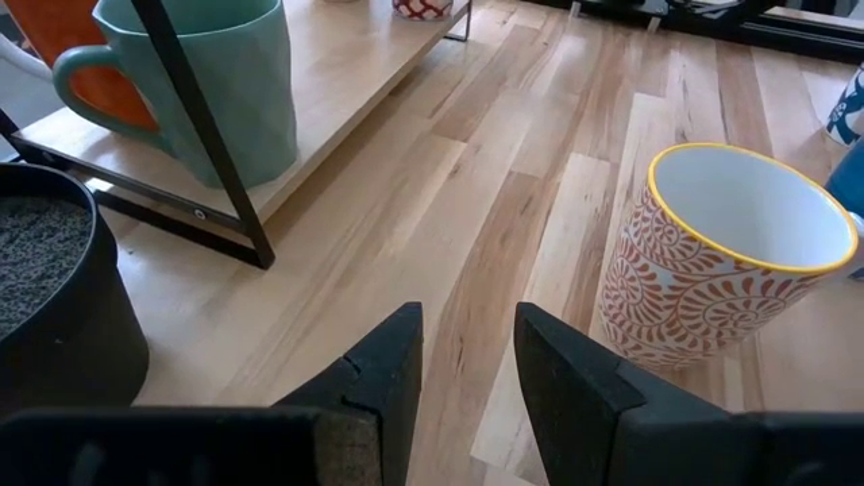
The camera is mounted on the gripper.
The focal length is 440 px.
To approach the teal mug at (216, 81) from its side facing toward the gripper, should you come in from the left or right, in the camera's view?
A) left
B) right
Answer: B) right
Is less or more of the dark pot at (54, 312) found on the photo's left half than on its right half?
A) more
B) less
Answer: A) more
